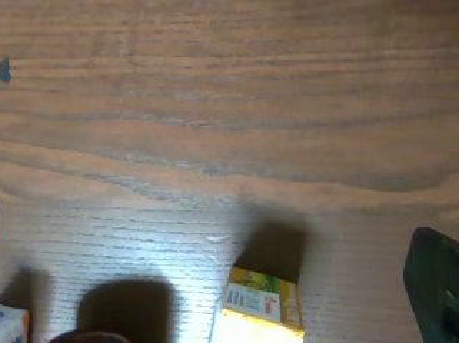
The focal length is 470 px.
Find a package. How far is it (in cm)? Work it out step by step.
Position in the image: (256, 332)
Opposite edges: (214, 315), (303, 332)
Apparent size = √((303 − 214)² + (332 − 315)²) = 91 px
Actual size ≈ 4.0 cm
Distance = focal length × actual size / apparent size = 470 × 4.0 / 91 = 20.7 cm
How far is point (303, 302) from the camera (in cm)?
25.6
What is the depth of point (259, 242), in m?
0.262
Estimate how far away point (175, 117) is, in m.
0.272
